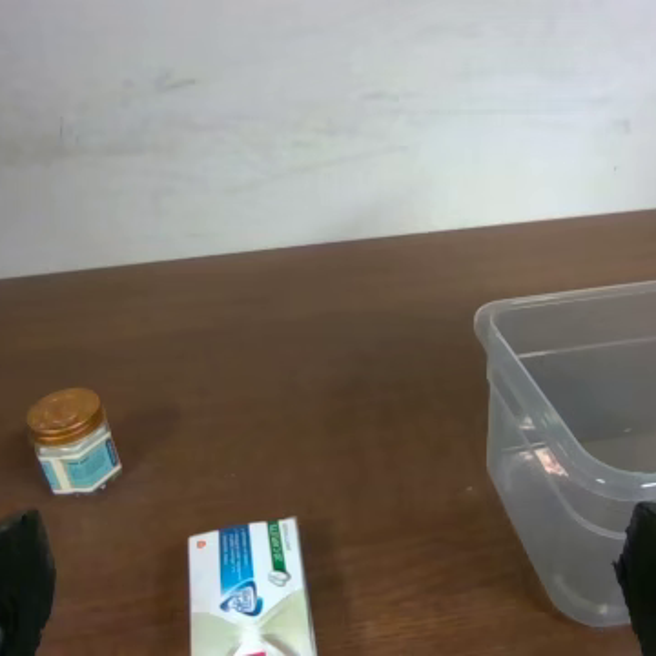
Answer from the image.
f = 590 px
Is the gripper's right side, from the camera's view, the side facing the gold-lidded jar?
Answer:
no
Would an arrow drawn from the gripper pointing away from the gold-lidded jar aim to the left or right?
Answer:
right
